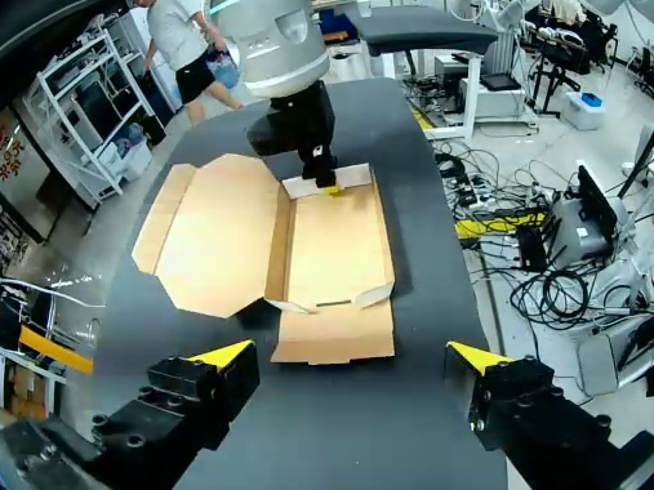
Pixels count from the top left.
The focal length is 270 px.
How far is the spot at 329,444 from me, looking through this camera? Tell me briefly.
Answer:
About 0.235 m.
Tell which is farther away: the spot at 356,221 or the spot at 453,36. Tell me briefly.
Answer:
Farther: the spot at 453,36
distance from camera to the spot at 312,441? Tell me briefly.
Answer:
Somewhere near 0.240 m.
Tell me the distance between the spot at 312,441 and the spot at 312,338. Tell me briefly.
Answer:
That's roughly 0.124 m.
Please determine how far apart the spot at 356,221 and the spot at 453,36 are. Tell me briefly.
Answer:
Looks like 1.234 m.
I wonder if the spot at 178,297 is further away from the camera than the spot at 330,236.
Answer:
no
